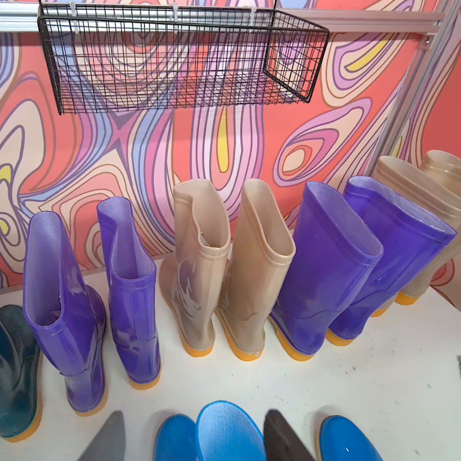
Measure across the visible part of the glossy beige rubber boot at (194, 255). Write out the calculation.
Real size ≈ 27.8 cm
Edges: (181, 339), (206, 179)
Size in the image = √((206 - 181)² + (339 - 179)²) = 162 px
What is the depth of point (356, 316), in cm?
52.6
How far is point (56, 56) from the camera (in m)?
0.47
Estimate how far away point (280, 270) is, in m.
0.36
